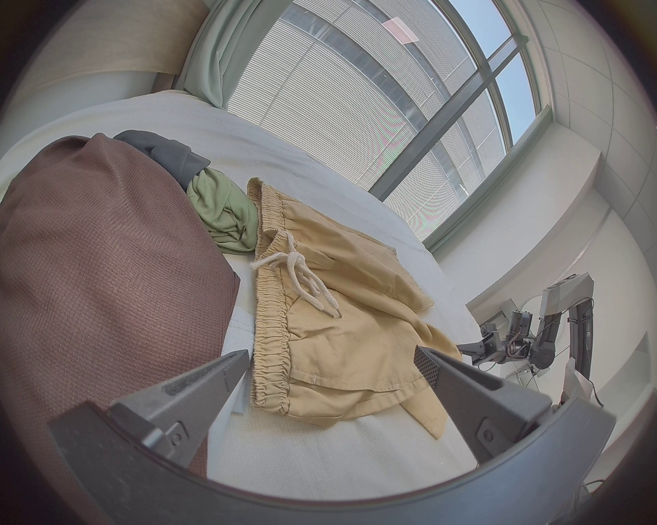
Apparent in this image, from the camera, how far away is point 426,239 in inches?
73.73

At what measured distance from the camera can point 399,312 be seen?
0.907ft

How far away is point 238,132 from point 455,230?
2.133 meters

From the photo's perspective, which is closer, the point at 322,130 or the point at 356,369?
the point at 356,369

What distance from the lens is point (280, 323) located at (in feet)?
0.518

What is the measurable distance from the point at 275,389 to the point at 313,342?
5.6 centimetres

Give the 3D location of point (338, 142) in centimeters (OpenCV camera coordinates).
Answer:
(7.2, -84.6, 110.1)

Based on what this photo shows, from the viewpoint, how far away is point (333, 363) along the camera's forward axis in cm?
15.4

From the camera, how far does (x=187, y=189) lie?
16.3cm

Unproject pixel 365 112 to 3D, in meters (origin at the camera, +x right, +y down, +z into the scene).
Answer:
(0.260, -1.027, 0.974)

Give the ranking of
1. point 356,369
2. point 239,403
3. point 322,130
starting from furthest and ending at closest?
point 322,130 → point 356,369 → point 239,403

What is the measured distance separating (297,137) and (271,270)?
1.166m

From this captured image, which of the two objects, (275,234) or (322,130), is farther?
(322,130)

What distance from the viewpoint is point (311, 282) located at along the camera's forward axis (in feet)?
0.671

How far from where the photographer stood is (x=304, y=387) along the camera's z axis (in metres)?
0.128

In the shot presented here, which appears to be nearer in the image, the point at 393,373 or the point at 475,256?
the point at 393,373

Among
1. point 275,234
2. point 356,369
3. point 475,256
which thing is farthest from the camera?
point 475,256

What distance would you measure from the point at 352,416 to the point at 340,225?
15.11 inches

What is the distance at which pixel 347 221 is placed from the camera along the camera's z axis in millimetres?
498

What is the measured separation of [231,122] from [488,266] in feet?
7.680

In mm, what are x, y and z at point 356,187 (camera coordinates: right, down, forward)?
(182, -487, 1094)

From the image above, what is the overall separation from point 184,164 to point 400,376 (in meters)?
0.398

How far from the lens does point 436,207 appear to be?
1676mm
